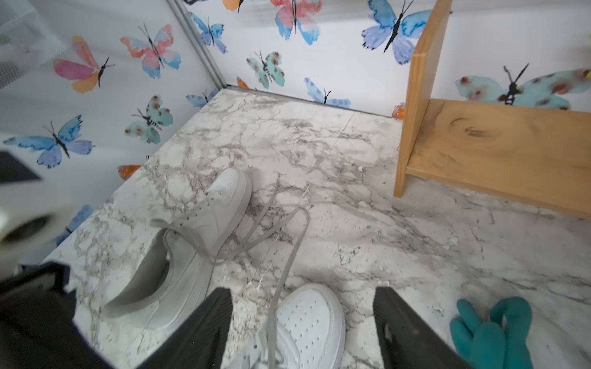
To bring the jaws onto the teal-green glove near <479, 339> vertically in the wrist view, the gripper should travel 0.137 m down.
From the end effector fingertips to the white sneaker near <165, 291> it is 0.266 m.
For alignment with the teal-green glove near <479, 339>, the direction of travel is right.
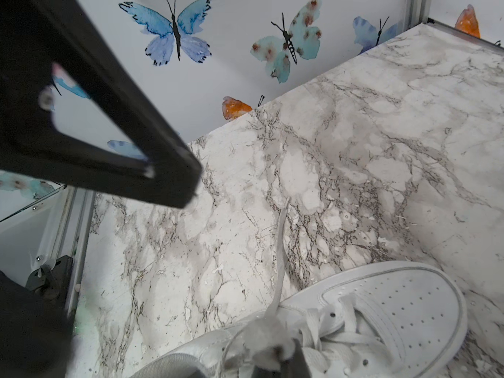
From the end effector fingertips to the shoe near <377, 322> it is 0.101 m.
